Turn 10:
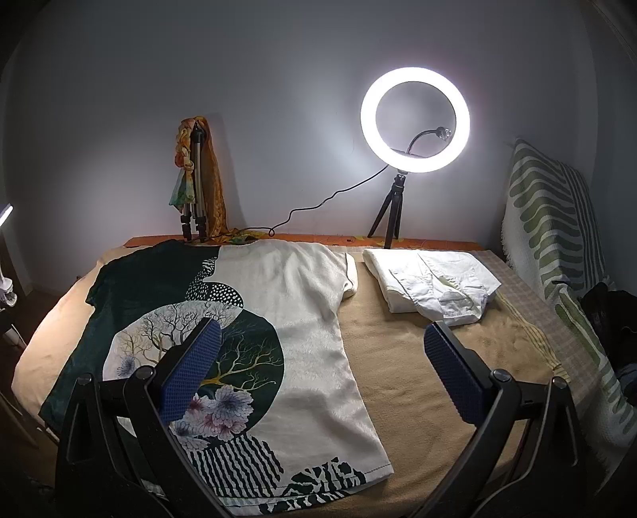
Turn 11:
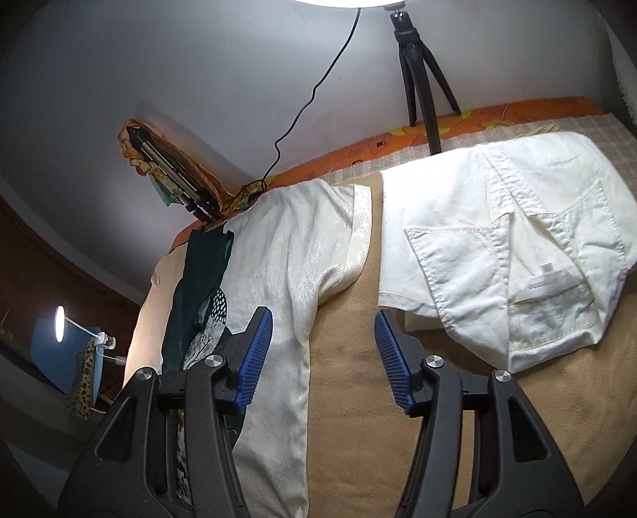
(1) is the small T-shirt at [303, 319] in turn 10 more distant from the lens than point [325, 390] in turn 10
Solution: yes
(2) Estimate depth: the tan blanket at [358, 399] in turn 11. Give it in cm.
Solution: approx. 16.1 cm
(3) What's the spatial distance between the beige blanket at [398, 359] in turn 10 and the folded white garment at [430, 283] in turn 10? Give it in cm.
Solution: approx. 20.1 cm
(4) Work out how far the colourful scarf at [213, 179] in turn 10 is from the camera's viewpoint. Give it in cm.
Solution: approx. 53.9 cm
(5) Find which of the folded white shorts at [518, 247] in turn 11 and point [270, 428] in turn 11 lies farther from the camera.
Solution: point [270, 428] in turn 11
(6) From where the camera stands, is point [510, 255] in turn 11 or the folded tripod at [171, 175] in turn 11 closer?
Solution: point [510, 255] in turn 11
